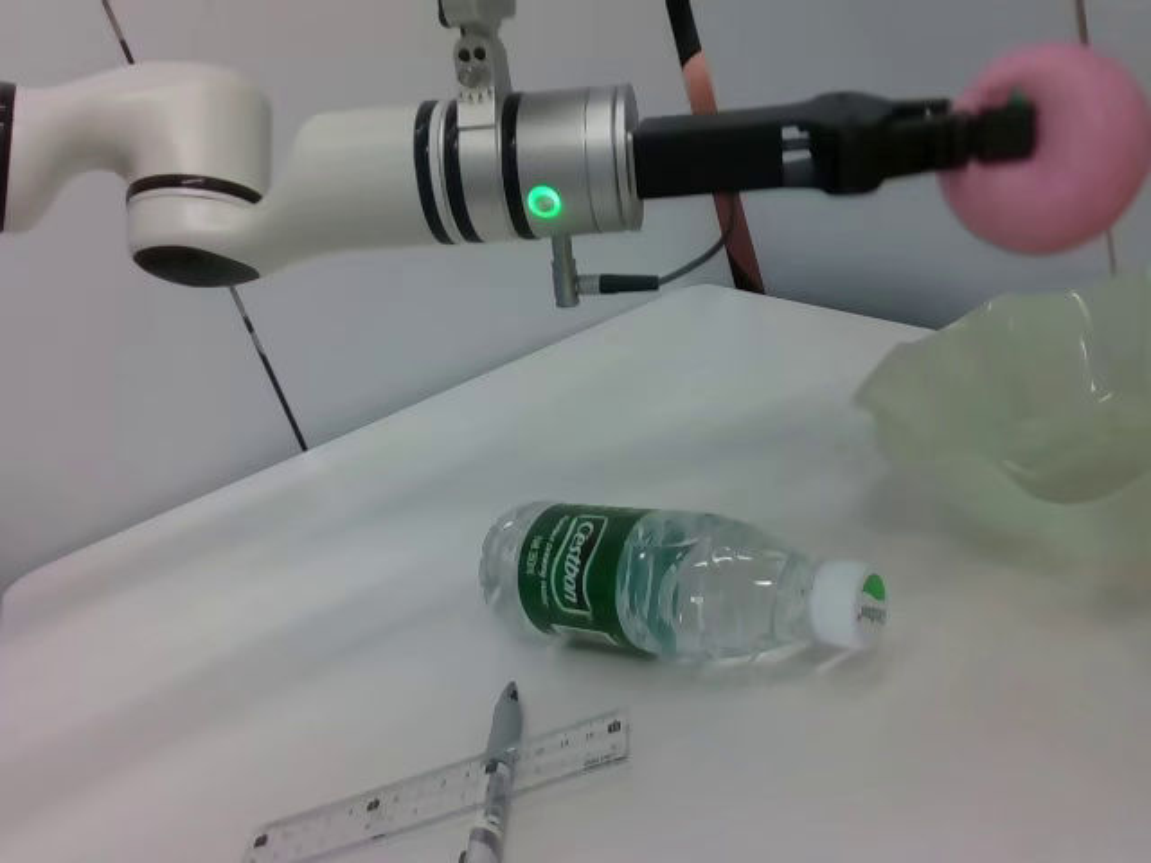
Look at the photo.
**Is more or less of the bottle cap at (849, 592) found on the photo's right half than on its left half?**
more

**If you swept your gaze across the photo from one side edge to the other, which edge, left or right, should you start from to reach the bottle cap at (849, 592) as late as possible?**
left

